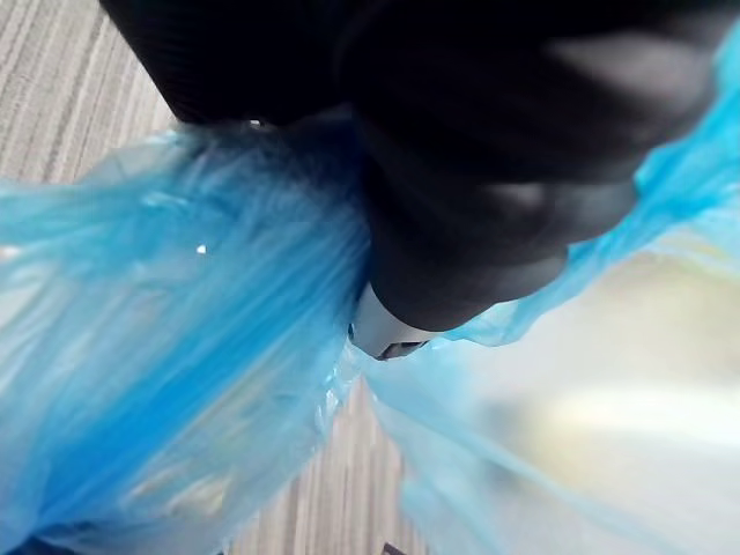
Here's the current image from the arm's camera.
**how far away is pixel 26,160 from the camera in this shot
Answer in centimetres. No need to be exact. Tell me briefly.**
49 cm.

**Can you estimate how far pixel 56,127 is from pixel 26,160? Answer in centimetres. No need to be exact. Tell me briefly.**
roughly 7 cm

**camera to pixel 56,127 distance pls
Answer in centimetres. No need to be exact. Tell me briefly.**
Looks like 52 cm.

**Estimate the distance between the camera and pixel 167,364. Answer in centimetres. No need to be exact. Tell me briefly.**
Its depth is about 13 cm.

**distance camera pixel 12,519
Answer in centimetres. No need to be exact. Tell me briefly.**
Depth: 12 cm.

**Kindly provide the distance between pixel 9,301 and pixel 142,90. Answer in centimetres. No need to be exact. Tell me briefly.**
It comes to 66 cm.

